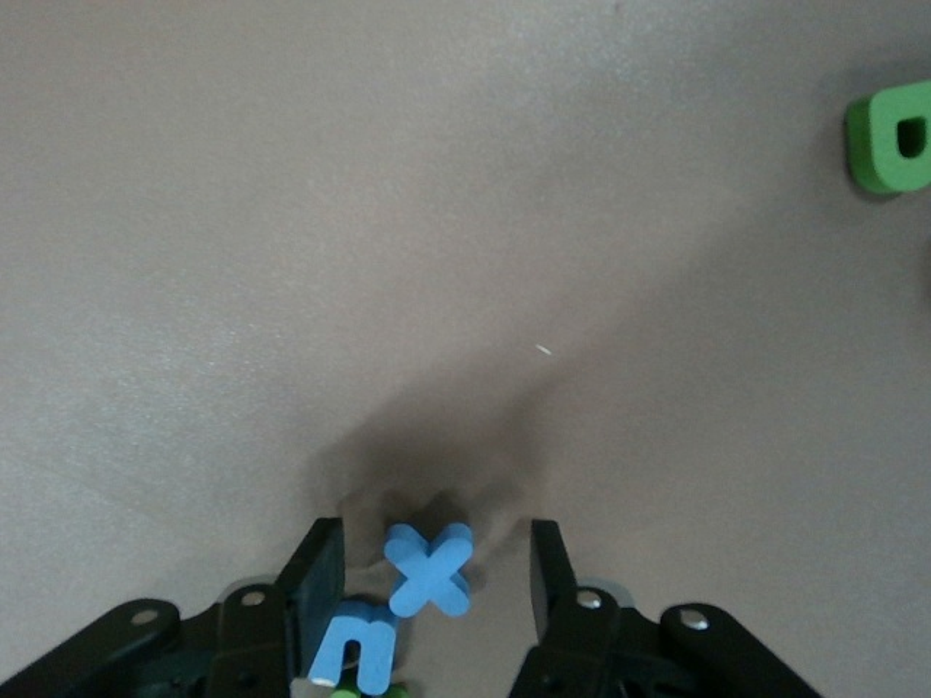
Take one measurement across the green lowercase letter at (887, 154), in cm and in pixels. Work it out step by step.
Physical size: about 2.5 cm
Opposite edges: (887, 87), (887, 194)
Size in pixels = 194 - 87 = 107 px
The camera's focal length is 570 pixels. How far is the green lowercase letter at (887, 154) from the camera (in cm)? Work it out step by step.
Distance from the camera = focal length * physical size / size in pixels = 570 * 2.5 / 107 = 13.3 cm
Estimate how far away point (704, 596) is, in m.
0.164
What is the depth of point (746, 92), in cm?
14.0
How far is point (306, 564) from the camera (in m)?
0.131
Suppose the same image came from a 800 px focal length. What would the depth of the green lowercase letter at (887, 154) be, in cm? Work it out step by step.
Distance from the camera = focal length * physical size / size in pixels = 800 * 2.5 / 107 = 18.7 cm
